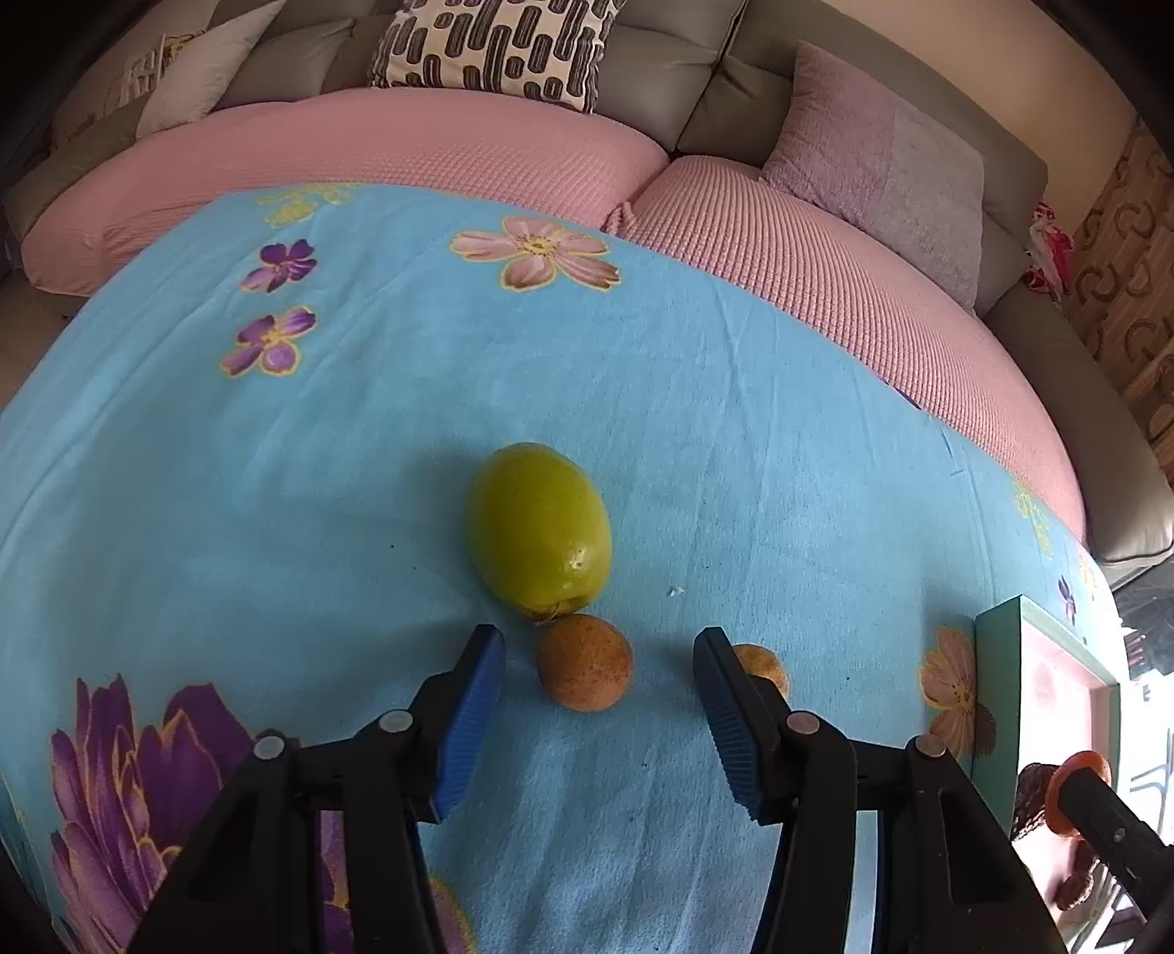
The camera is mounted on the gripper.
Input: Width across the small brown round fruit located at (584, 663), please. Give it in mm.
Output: 25 millimetres
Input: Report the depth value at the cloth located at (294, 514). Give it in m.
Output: 0.12 metres
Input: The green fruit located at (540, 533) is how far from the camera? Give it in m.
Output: 0.11 metres
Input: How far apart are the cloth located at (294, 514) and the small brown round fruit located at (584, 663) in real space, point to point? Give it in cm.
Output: 10 centimetres
